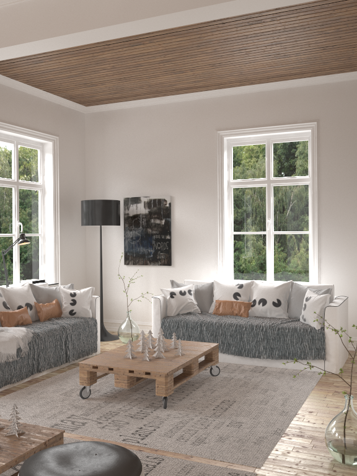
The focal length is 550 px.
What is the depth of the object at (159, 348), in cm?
456.9
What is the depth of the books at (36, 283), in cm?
671.6
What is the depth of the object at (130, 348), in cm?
456.5
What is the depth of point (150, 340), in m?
4.91
